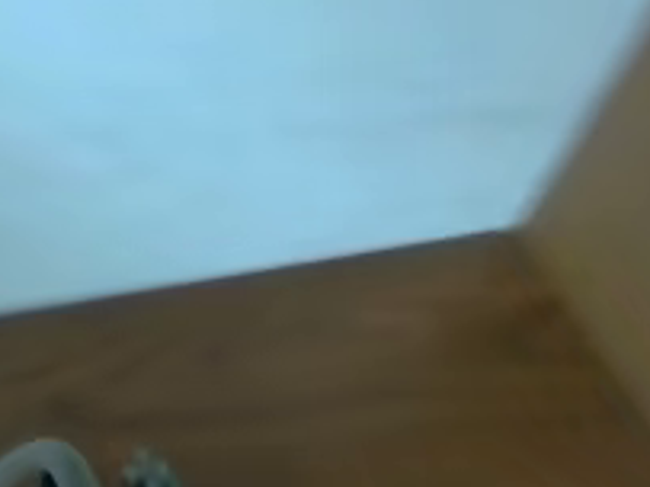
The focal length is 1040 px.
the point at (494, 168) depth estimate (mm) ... 787
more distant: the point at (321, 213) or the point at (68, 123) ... point at (321, 213)
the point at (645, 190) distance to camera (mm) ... 758
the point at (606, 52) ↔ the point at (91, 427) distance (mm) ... 419
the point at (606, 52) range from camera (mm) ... 744
